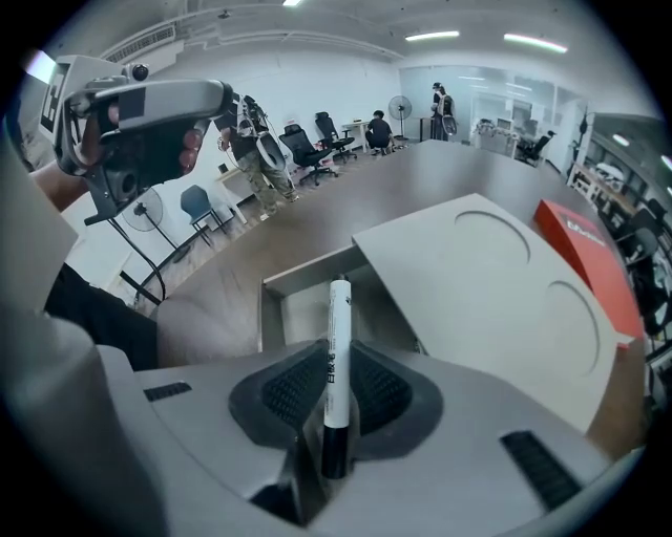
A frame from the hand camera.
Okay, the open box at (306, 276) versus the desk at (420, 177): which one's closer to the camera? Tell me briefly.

the open box

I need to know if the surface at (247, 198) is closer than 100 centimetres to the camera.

No

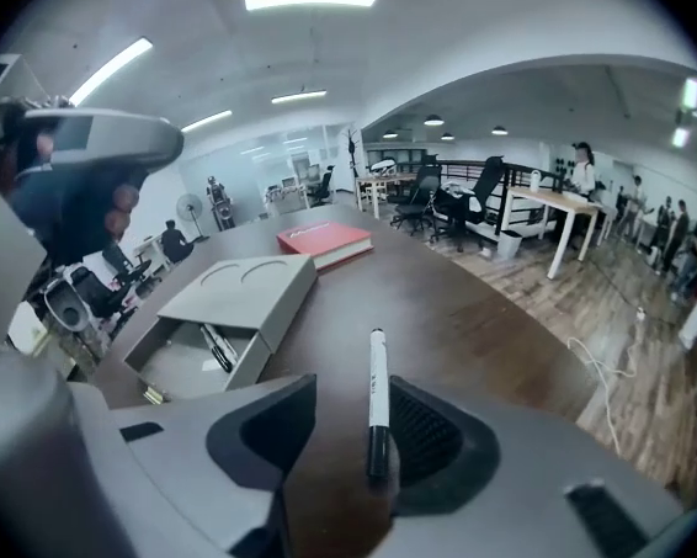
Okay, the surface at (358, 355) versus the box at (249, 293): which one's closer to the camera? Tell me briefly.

the surface at (358, 355)

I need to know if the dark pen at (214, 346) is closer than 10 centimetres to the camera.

No

